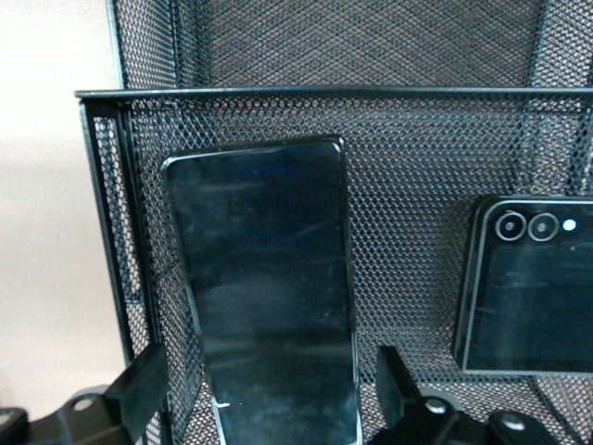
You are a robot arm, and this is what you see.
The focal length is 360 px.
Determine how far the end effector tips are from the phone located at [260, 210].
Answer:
About 2.7 in
